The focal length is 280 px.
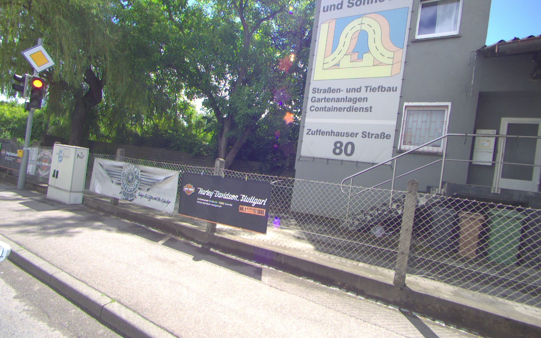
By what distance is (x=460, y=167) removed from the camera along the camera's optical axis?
7.53m

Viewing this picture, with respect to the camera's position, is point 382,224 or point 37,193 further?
point 37,193

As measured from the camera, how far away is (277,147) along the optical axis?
17.6m

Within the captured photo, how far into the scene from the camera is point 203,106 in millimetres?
18105

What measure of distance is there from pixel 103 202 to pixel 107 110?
1660cm

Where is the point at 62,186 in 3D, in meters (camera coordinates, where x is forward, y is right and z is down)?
(6.81, -5.12, 0.24)

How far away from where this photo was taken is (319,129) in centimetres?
955

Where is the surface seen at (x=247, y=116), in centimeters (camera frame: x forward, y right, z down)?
(1508, -132, -313)

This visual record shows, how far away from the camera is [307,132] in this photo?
9.81m

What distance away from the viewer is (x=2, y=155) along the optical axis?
9.64 metres

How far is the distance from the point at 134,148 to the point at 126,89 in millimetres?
6104

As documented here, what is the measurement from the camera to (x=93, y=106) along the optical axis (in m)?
18.6

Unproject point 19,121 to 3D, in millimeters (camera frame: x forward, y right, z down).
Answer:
(29370, -26679, -5564)

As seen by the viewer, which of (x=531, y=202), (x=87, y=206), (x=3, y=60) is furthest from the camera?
(x=3, y=60)

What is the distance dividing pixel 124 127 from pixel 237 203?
18981mm

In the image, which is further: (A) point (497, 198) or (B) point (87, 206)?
(B) point (87, 206)

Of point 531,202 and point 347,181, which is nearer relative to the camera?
point 531,202

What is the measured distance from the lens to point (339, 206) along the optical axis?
357 inches

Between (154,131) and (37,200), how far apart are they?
20.1m

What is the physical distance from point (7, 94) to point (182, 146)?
10.3 meters

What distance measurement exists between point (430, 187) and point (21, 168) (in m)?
12.4

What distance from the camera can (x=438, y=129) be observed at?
26.3 feet

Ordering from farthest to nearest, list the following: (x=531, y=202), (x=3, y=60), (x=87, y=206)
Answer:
(x=3, y=60), (x=87, y=206), (x=531, y=202)
